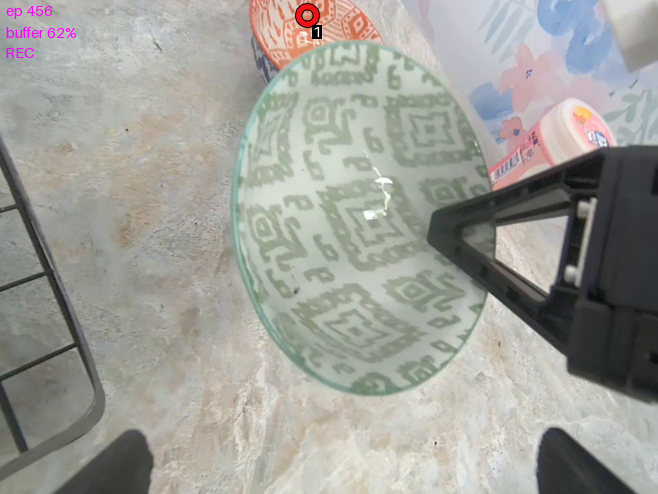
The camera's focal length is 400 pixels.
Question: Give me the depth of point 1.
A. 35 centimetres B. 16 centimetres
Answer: A

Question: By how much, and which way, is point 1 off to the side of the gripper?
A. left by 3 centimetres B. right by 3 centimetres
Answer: A

